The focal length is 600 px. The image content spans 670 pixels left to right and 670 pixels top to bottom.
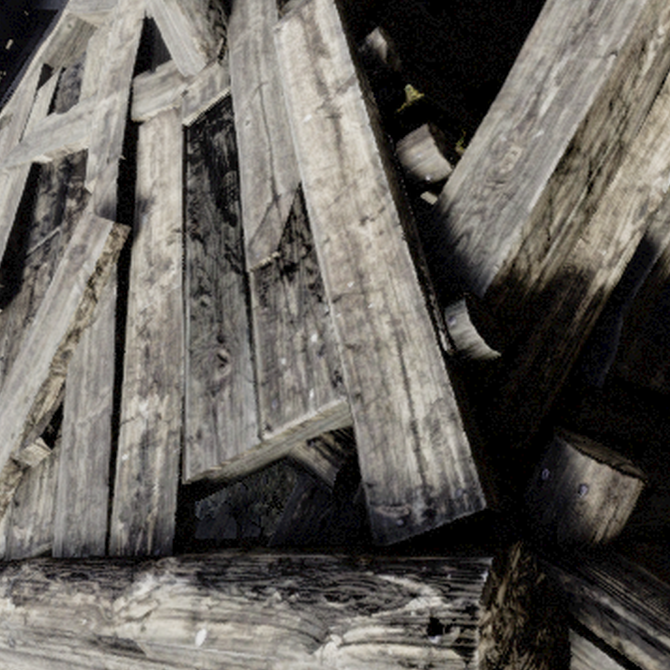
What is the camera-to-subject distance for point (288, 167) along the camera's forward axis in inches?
103

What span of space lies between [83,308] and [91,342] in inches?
7.2

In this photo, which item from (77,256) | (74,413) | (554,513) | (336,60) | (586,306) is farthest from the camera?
(77,256)

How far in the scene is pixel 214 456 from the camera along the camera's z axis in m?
2.37

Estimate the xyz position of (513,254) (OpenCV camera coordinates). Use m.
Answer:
(0.62, -0.29, 2.01)

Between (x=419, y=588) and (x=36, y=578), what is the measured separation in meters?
1.84

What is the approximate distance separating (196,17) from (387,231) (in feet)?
7.04

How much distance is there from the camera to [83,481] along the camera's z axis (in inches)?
111

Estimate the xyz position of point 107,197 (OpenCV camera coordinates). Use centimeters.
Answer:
(-125, -79, 342)

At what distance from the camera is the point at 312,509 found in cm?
224

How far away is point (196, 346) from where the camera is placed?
266 centimetres

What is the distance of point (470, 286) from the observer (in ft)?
6.71

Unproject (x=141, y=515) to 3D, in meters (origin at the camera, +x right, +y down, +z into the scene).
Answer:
(-0.71, 0.65, 2.51)

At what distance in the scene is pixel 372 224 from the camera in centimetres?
212

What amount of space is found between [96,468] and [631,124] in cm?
261

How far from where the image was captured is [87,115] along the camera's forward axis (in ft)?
13.7

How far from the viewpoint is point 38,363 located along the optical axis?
321cm

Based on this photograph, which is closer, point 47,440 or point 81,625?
point 81,625

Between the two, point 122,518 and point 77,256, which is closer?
point 122,518

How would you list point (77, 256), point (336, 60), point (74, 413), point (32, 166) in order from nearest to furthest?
point (336, 60) → point (74, 413) → point (77, 256) → point (32, 166)

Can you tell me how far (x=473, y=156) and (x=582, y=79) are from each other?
1.56ft

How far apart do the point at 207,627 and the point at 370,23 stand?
387 centimetres
